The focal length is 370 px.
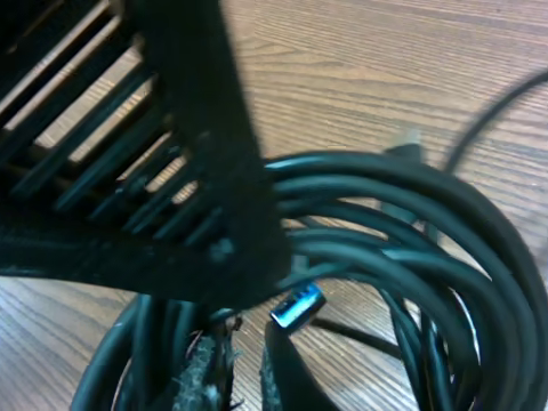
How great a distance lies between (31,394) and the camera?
0.842 feet

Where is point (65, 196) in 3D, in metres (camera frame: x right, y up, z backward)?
(-0.028, 0.001, -0.047)

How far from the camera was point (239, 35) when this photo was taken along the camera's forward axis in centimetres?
41.2

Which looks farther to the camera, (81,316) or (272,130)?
(272,130)

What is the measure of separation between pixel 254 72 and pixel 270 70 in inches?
0.66

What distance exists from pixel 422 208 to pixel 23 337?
0.321m

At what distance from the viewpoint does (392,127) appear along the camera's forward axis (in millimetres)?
297

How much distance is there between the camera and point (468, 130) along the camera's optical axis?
11.00 inches

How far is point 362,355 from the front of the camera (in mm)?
220

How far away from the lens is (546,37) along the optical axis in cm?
30.6

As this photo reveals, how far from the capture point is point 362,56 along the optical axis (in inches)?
13.62

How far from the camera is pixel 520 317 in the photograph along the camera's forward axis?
10.2 centimetres

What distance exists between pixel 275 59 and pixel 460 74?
0.169m

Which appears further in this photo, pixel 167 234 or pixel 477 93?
pixel 477 93

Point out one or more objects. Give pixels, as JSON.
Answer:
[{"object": "blue-tipped plug", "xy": [297, 307]}, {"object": "coiled cords", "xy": [426, 251]}]

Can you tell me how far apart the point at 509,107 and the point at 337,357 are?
0.219m

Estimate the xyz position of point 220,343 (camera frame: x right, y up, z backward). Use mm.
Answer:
(-12, -30, -79)

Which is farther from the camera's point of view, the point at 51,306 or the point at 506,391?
the point at 51,306
